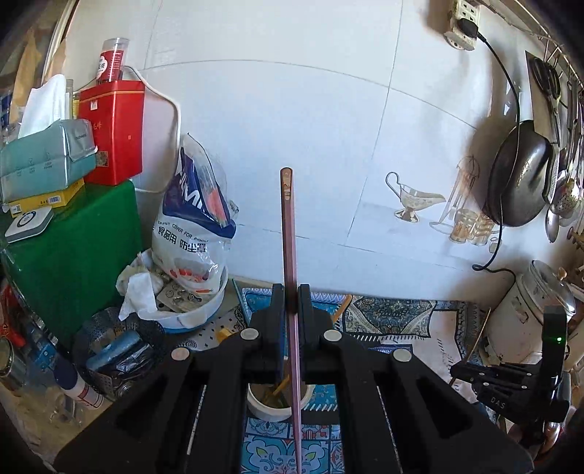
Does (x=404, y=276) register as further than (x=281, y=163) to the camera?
Yes

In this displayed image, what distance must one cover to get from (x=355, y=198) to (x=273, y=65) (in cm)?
26.1

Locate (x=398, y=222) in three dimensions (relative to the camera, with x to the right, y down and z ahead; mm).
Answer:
(197, -23, 386)

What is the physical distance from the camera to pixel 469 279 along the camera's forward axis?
1.425 ft

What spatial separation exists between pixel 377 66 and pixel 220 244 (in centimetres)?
37.5

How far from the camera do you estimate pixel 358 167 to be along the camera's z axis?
345 millimetres

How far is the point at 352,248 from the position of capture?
16.70 inches

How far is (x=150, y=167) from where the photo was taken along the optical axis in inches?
14.52

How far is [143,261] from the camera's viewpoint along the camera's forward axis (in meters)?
0.360

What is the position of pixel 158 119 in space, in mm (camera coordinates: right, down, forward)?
(-250, -215, 321)

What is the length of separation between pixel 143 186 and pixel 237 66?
300 mm

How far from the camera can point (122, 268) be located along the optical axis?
333 millimetres

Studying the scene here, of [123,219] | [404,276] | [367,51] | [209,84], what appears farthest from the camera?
[404,276]

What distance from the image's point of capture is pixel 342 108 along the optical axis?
0.300 m

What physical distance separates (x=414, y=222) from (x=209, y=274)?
1.239 feet

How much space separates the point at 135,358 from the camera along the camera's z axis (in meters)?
0.240

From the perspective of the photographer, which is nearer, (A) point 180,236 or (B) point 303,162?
(A) point 180,236

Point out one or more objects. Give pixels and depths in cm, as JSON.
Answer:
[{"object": "wall", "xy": [310, 128], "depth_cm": 32.2}, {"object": "bag", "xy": [193, 233], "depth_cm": 30.5}]
